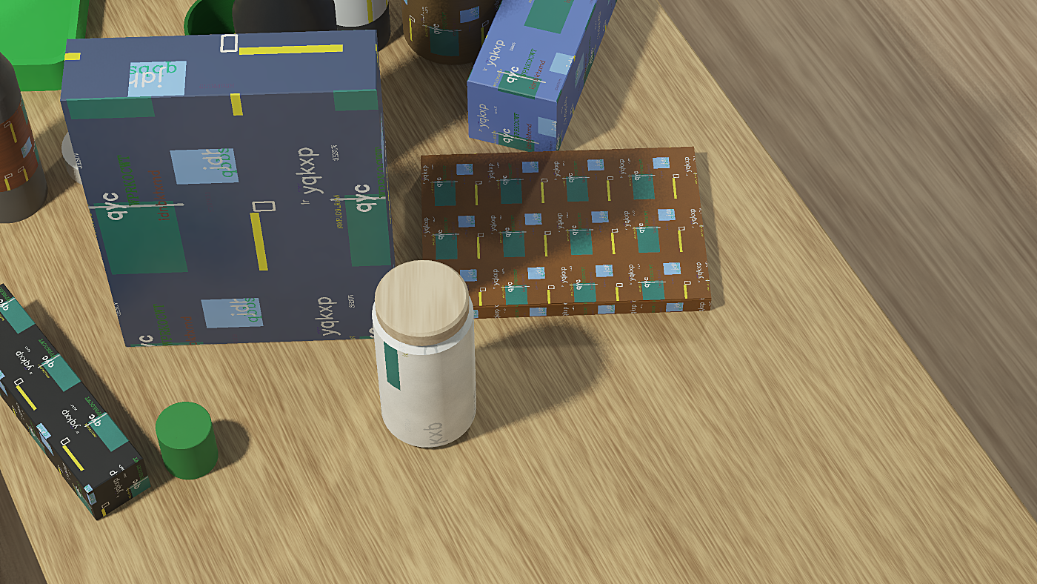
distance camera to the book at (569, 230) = 6 feet
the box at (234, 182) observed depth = 5 feet
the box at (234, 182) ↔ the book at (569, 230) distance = 1 foot
